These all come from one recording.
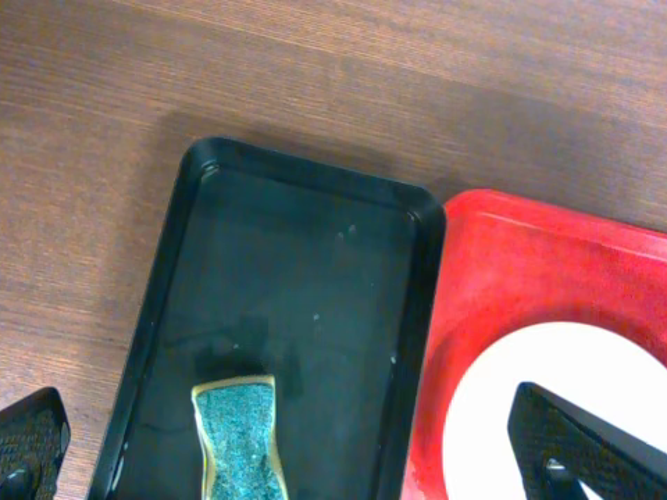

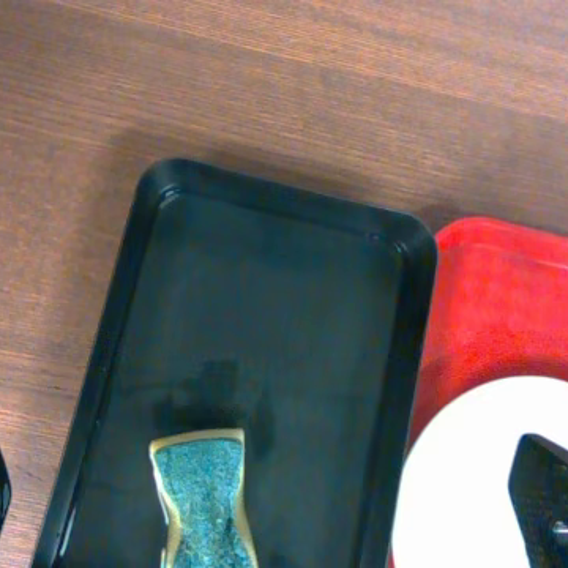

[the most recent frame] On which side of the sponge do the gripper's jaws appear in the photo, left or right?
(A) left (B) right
B
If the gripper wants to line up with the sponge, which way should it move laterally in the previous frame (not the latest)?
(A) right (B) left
B
